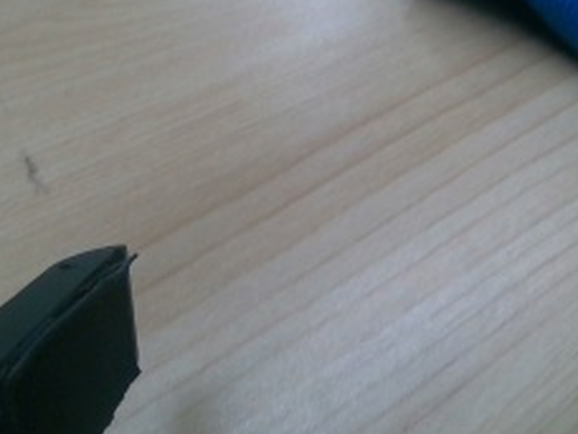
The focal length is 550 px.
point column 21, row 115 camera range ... 17 centimetres
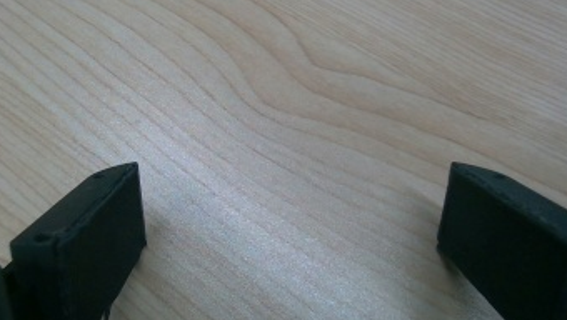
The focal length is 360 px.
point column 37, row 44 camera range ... 13 centimetres
